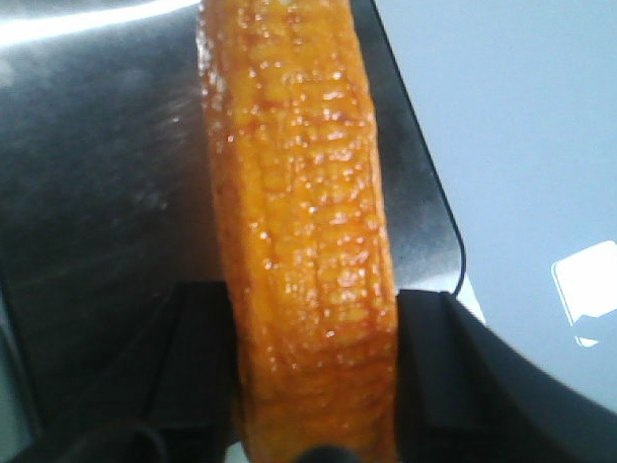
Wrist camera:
depth from camera for the surface at column 274, row 339
Answer in inches. No need to be exact. Tell me briefly. Answer: Its depth is about 4 inches.
What's the extra depth of the surface at column 576, row 147 beyond the surface at column 87, row 180? Answer in inches. No need to be exact. Tell me briefly. Answer: 4 inches.
Determine whether the surface at column 163, row 116 or the surface at column 616, row 375 is closer to the camera. Tell me briefly. Answer: It looks like the surface at column 163, row 116 is nearer.
closer to camera: the surface at column 174, row 27 or the surface at column 603, row 338? Tell me briefly. Answer: It's the surface at column 174, row 27.
What's the straight distance from the surface at column 174, row 27 over to the surface at column 576, row 147? Answer in inches. No need to be exact. Tell me briefly. Answer: Roughly 8 inches.
